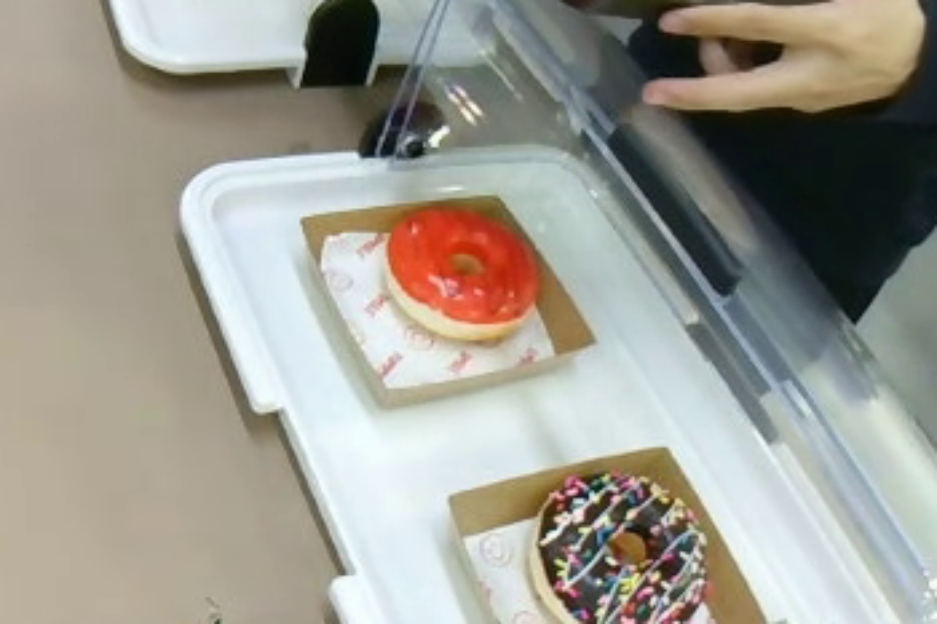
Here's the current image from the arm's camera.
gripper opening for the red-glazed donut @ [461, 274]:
9.1 cm
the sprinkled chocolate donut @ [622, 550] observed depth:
47.4 cm
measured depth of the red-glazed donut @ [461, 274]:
56.8 cm
